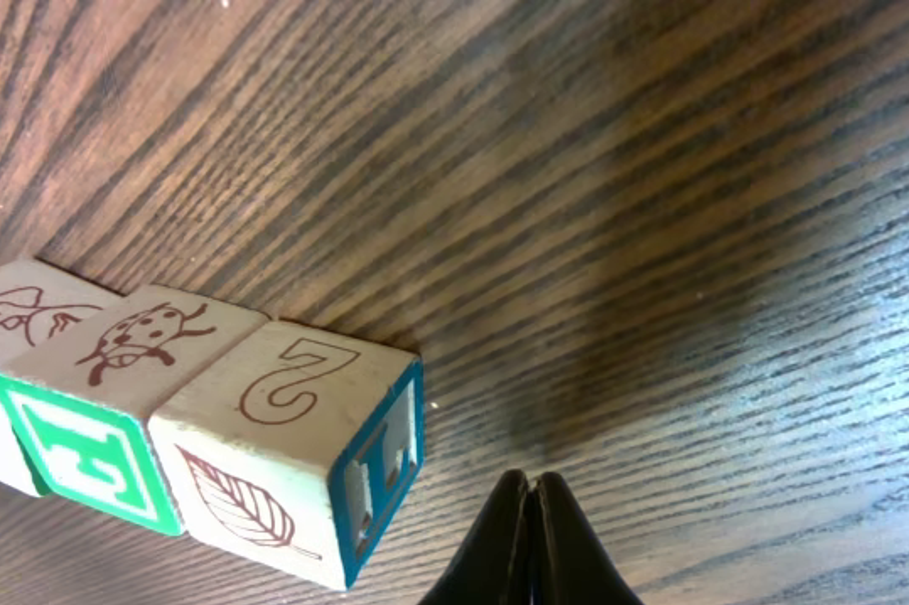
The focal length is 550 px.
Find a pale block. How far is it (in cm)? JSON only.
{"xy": [289, 432], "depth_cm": 7.9}
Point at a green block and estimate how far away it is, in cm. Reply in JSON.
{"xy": [83, 439], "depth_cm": 8.7}
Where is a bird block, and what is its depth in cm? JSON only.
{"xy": [46, 300], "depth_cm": 10.8}
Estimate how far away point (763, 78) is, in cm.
6.4
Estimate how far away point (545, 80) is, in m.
0.071
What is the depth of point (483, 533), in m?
0.069
